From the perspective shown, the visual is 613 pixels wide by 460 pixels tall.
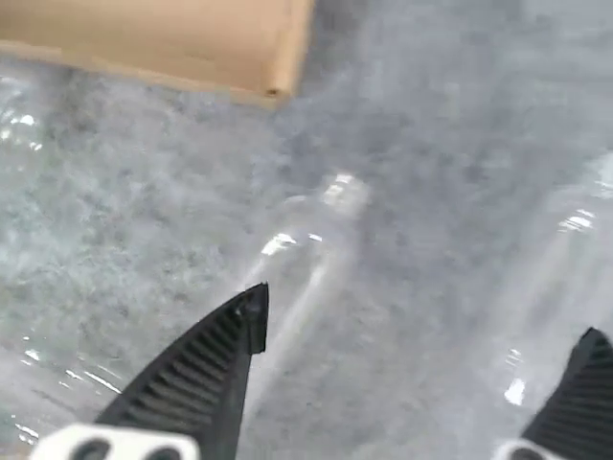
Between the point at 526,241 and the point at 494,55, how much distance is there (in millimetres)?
84

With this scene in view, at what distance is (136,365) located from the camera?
19.6 cm

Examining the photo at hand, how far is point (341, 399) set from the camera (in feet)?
0.696

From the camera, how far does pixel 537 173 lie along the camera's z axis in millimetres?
195

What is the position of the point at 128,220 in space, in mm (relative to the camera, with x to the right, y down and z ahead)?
(-72, -3, 181)

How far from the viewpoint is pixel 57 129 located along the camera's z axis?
0.560 ft

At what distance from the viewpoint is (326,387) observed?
0.209 meters

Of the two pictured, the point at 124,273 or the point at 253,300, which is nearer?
the point at 253,300

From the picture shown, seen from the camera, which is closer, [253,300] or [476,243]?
[253,300]

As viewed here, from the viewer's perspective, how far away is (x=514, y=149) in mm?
191

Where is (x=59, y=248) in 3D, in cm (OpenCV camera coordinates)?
(-10.0, 0.9, 18.0)

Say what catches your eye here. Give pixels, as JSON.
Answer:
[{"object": "clear bottle", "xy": [305, 257]}]

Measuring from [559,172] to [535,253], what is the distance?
0.038m

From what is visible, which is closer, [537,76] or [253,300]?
[253,300]

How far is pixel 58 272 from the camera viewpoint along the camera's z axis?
0.182 m

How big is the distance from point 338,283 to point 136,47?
0.417 ft

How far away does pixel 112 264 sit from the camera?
0.184m

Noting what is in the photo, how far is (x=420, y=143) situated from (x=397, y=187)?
0.021 meters
